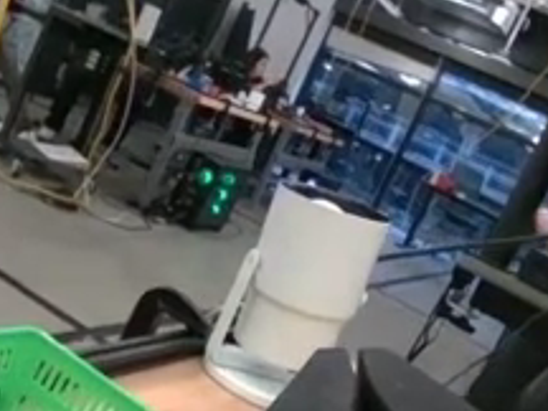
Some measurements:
how far away is the surface at (214,112) from the camera in this shot
Measure in feet. No need to be exact.
Answer: 15 feet
Find the distance between the surface at (285,62) and the surface at (214,6). Measure in feet. No need to be exact.
Answer: 2 feet
I need the actual distance from the surface at (214,120) to the surface at (422,161), not the on-screen one. Measure in feet. No need to be exact.
Answer: 4 feet
In this picture, how far from the camera is the surface at (214,120), in feet? No need to be exact.
Answer: 15 feet
